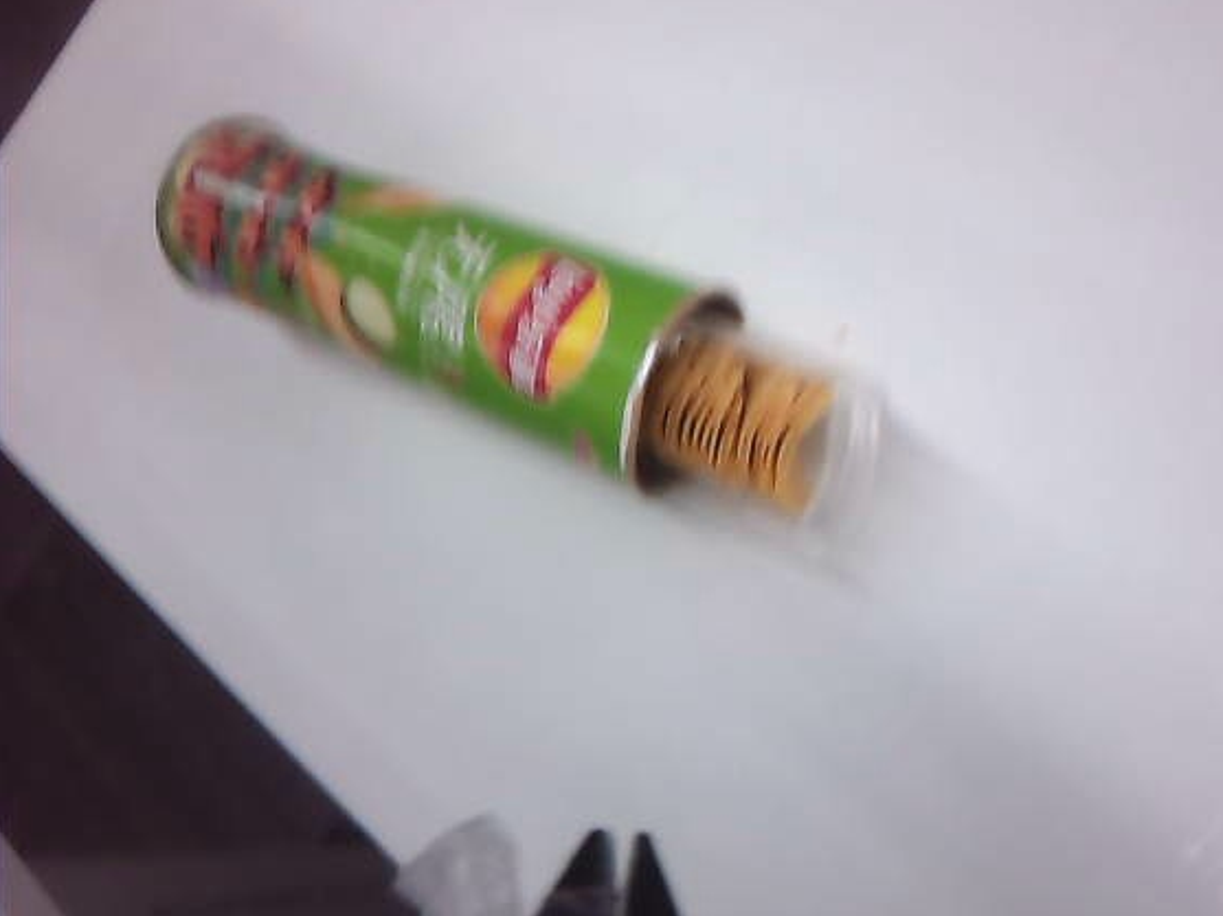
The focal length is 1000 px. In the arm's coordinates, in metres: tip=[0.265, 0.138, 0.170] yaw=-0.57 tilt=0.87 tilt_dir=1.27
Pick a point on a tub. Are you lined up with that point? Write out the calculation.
Tub: at (438, 310)
Spot straight below the gripper: (907, 781)
Gap right in the image: about -0.132 m
Gap up in the image: about 0.139 m
Image right, in the arm's axes = (cos(yaw), sin(yaw)) = (cos(-0.57), sin(-0.57)) = (0.842, -0.540)
Image up, in the arm's axes = (-sin(yaw), cos(yaw)) = (0.540, 0.842)
Move = gap right * image right + gap up * image up = -0.132 * (0.842, -0.540) + 0.139 * (0.540, 0.842) = (-0.036, 0.188) m
New position = tip + move = (0.265, 0.138) + (-0.036, 0.188) = (0.229, 0.326) m
Distance to move = sqrt((-0.036)^2 + 0.188^2) = 0.191 m
Lined up (within 0.02 m)? 0.191 >= 0.02, so no
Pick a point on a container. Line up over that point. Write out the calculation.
Container: at (820, 453)
Spot straight below the gripper: (907, 781)
Gap right in the image: about -0.018 m
Gap up in the image: about 0.094 m
Image right, in the arm's axes = (cos(yaw), sin(yaw)) = (cos(-0.57), sin(-0.57)) = (0.842, -0.540)
Image up, in the arm's axes = (-sin(yaw), cos(yaw)) = (0.540, 0.842)
Move = gap right * image right + gap up * image up = -0.018 * (0.842, -0.540) + 0.094 * (0.540, 0.842) = (0.036, 0.089) m
New position = tip + move = (0.265, 0.138) + (0.036, 0.089) = (0.301, 0.227) m
Distance to move = sqrt(0.036^2 + 0.089^2) = 0.096 m
Already lined up (within 0.02 m)? 0.096 >= 0.02, so no
